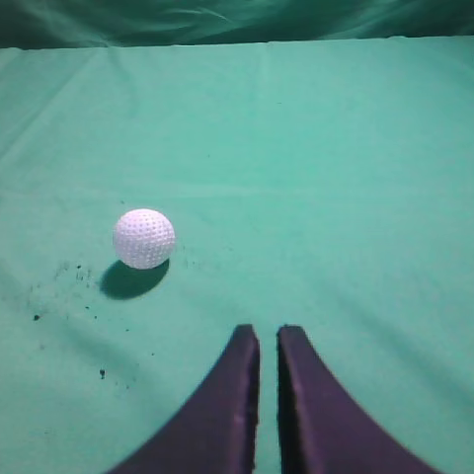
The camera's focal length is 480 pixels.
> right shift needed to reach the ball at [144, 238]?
No
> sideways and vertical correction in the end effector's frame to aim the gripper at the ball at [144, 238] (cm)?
You'd move 7.1 cm left and 6.4 cm down.
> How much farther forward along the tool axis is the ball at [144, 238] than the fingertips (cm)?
About 17.4 cm along the axis.
